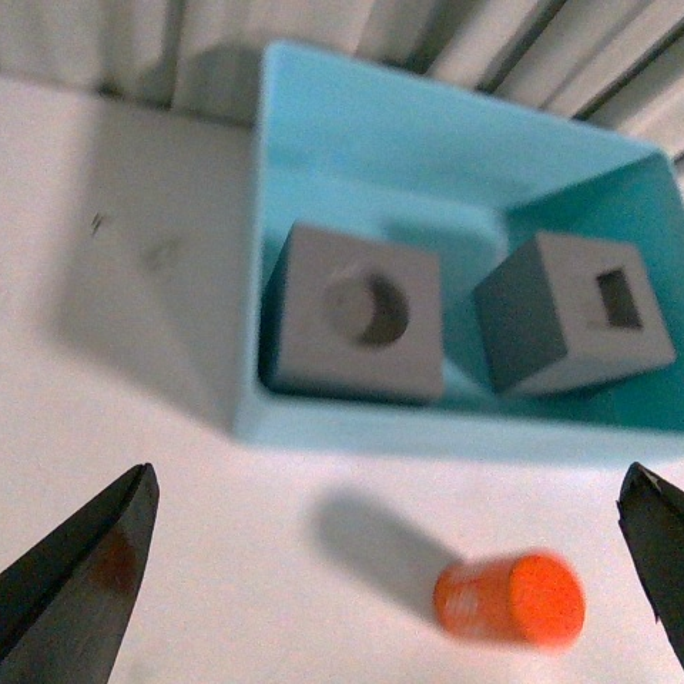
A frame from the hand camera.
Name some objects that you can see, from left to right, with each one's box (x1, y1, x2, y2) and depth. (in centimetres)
1. gray block: [261, 224, 443, 403]; 31.1 cm
2. orange cylinder: [433, 551, 586, 648]; 26.5 cm
3. gray block: [475, 231, 675, 395]; 35.1 cm

